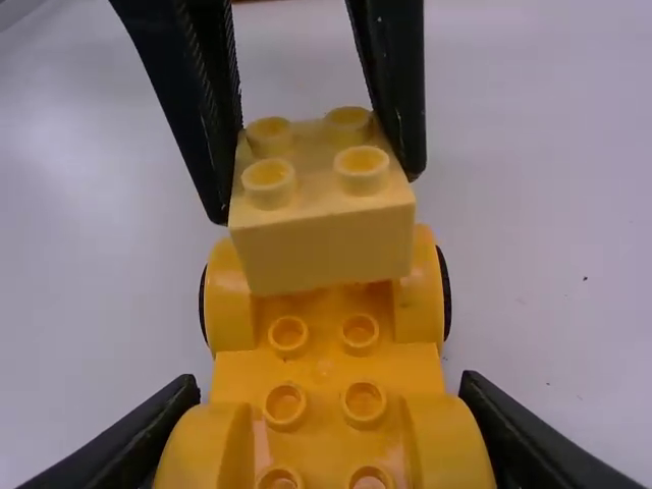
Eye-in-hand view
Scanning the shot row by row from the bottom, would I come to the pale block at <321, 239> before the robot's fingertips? no
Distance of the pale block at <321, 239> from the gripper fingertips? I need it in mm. 41 millimetres
